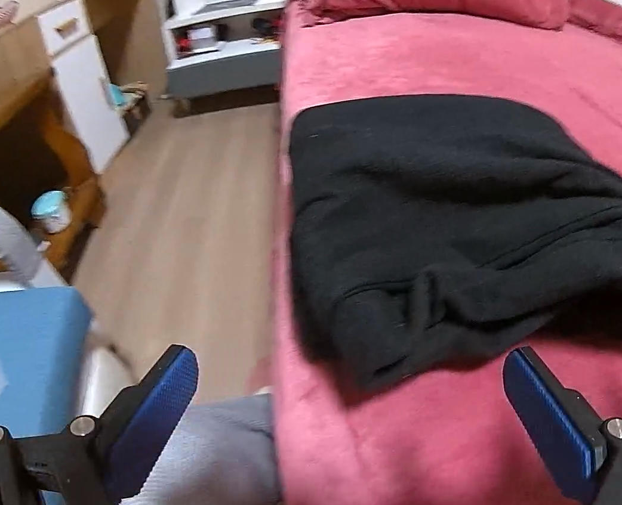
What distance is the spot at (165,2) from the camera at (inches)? 58.1
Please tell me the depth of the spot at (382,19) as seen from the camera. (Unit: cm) 82.2
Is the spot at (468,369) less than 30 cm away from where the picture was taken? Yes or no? yes
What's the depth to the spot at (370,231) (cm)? 23.3
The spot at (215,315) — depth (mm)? 878
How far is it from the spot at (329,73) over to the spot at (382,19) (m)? 0.410
